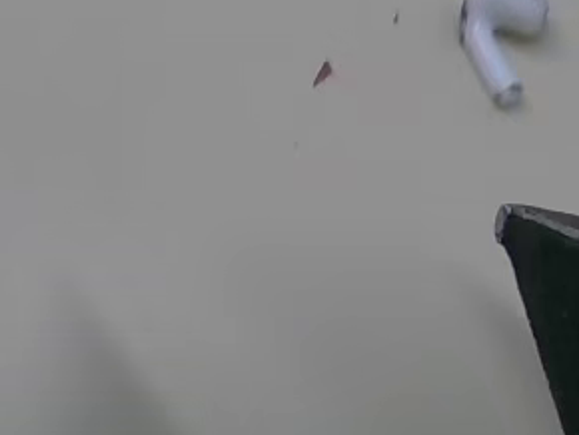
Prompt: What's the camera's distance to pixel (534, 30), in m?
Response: The depth is 0.173 m.

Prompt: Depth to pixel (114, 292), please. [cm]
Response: 14.6 cm, roughly.

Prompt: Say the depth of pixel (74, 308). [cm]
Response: Roughly 14.4 cm.

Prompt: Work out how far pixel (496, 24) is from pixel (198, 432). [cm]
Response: Straight line: 10.6 cm.

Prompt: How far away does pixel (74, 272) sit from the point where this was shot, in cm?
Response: It's roughly 14.7 cm from the lens.

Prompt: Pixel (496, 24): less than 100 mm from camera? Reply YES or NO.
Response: NO

